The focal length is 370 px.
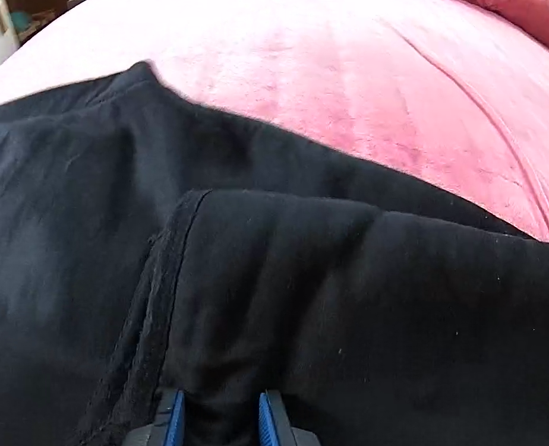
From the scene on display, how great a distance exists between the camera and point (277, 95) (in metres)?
0.34

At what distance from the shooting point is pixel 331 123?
32.5 centimetres

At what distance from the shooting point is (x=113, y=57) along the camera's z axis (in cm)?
39.6

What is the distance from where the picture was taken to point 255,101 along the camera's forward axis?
0.33 metres

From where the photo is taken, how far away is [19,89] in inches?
14.34
